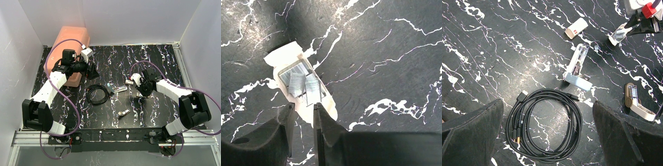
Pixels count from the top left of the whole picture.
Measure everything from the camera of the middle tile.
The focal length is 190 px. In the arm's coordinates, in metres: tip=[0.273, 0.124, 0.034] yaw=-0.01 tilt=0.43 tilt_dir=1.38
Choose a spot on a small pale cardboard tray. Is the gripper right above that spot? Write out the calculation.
Small pale cardboard tray: at (287, 54)
Spot straight below the gripper: (302, 100)
Offset right in the picture ≈ -0.010 m
Offset up in the picture ≈ 0.038 m
Picture right, in the arm's axes = (cos(yaw), sin(yaw)) = (cos(-0.01), sin(-0.01)) = (1.000, -0.010)
Picture up, in the arm's axes = (-sin(yaw), cos(yaw)) = (0.010, 1.000)
Move = offset right × picture right + offset up × picture up = -0.010 × (1.000, -0.010) + 0.038 × (0.010, 1.000) = (-0.010, 0.038) m
Target = tip + move = (0.273, 0.124) + (-0.010, 0.038) = (0.263, 0.162) m
Length of the move = √((-0.010)² + 0.038²) = 0.039 m
Lined up (within 0.02 m)? 0.039 ≥ 0.02, so no
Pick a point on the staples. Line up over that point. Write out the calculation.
Staples: at (302, 83)
Spot straight below the gripper: (302, 100)
Offset right in the picture ≈ 0.001 m
Offset up in the picture ≈ 0.014 m
Picture right, in the arm's axes = (cos(yaw), sin(yaw)) = (cos(-0.01), sin(-0.01)) = (1.000, -0.010)
Picture up, in the arm's axes = (-sin(yaw), cos(yaw)) = (0.010, 1.000)
Move = offset right × picture right + offset up × picture up = 0.001 × (1.000, -0.010) + 0.014 × (0.010, 1.000) = (0.001, 0.014) m
Target = tip + move = (0.273, 0.124) + (0.001, 0.014) = (0.274, 0.138) m
Length of the move = √(0.001² + 0.014²) = 0.014 m
Lined up already (within 0.02 m)? 0.014 < 0.02, so yes
